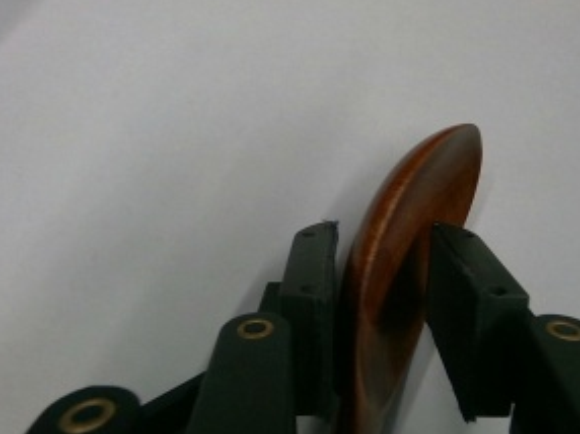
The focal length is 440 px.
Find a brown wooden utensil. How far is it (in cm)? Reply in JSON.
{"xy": [424, 195], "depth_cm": 9.7}
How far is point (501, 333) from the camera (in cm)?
7.1
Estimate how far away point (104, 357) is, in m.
0.105
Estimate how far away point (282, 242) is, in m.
0.120
